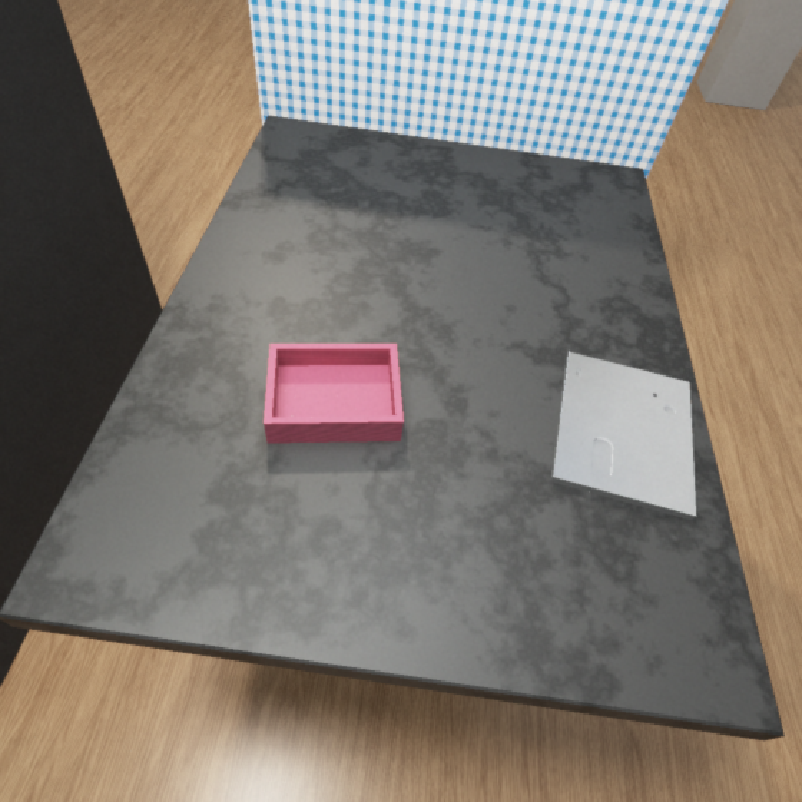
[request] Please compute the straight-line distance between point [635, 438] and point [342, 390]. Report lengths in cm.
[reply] 29.4 centimetres
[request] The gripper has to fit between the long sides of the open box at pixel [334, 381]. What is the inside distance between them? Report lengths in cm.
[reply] 8.3 centimetres
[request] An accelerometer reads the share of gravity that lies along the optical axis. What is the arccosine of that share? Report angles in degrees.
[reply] 38°
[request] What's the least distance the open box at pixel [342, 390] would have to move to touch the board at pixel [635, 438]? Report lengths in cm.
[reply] 14.6 centimetres
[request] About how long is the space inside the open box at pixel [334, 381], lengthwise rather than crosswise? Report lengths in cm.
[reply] 11.3 centimetres
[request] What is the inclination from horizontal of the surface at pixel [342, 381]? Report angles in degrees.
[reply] 0°
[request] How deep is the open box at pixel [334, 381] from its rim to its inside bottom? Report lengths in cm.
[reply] 2.5 centimetres
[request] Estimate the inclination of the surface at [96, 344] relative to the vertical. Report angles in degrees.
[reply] 0°
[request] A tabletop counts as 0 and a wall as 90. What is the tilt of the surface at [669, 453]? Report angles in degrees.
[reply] 0°
